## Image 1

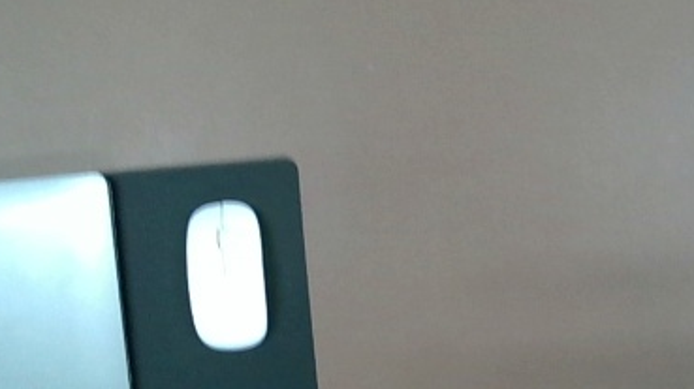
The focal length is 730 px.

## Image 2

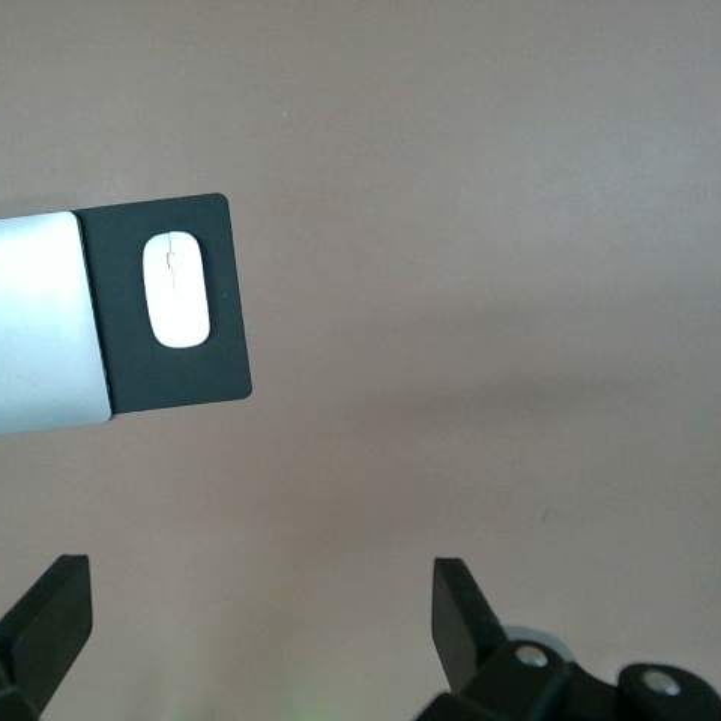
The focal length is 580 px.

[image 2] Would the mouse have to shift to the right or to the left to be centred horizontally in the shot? Right
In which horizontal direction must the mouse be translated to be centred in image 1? Right
